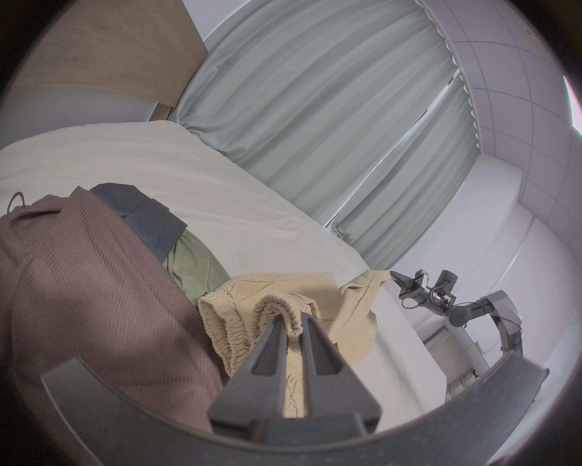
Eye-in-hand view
What's the z-distance of point (346, 204) from the camera? Tell me briefly.
Answer: Roughly 53in.
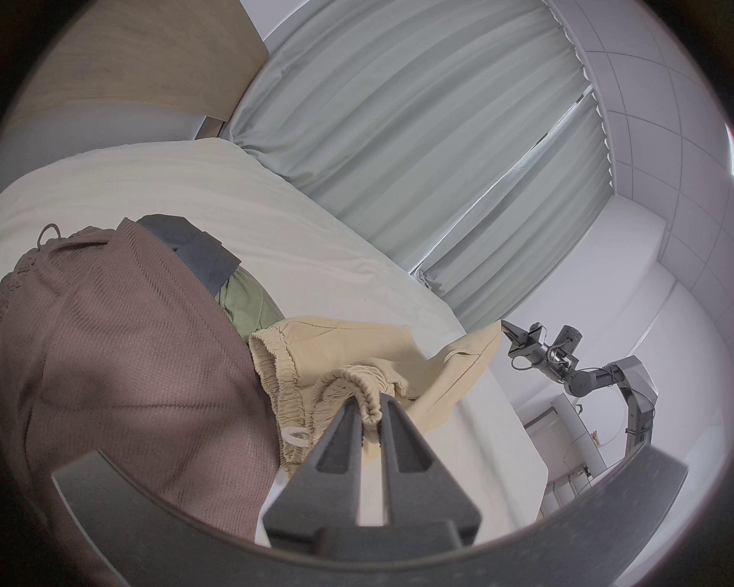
What's the z-distance of point (356, 185) from the camera? Tell me briefly.
Answer: Roughly 40in.
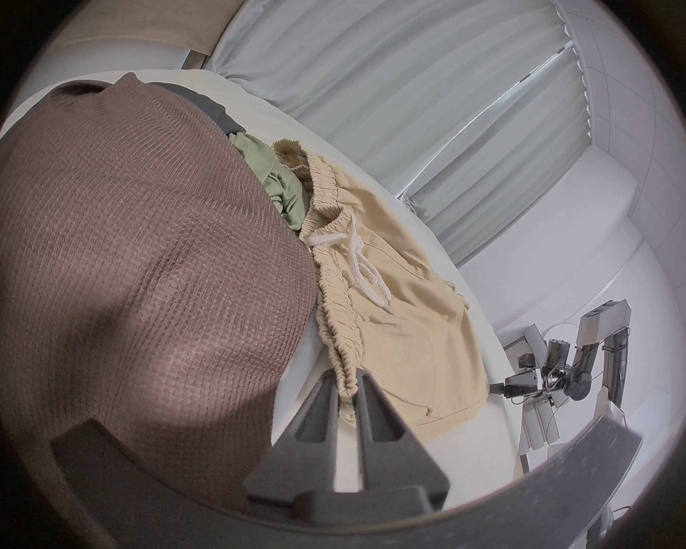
What's the z-distance of point (397, 313) from the camera? Tell me briefly.
Answer: Roughly 7in.
